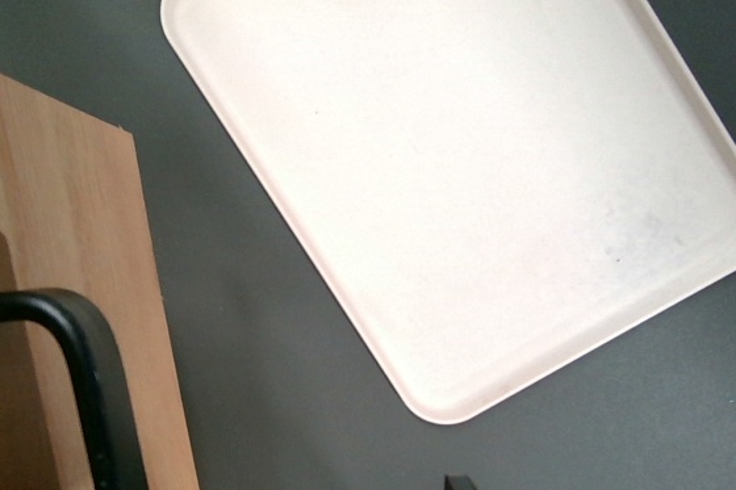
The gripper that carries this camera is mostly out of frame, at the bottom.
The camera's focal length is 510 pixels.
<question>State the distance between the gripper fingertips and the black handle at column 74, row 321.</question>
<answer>roughly 80 millimeters</answer>
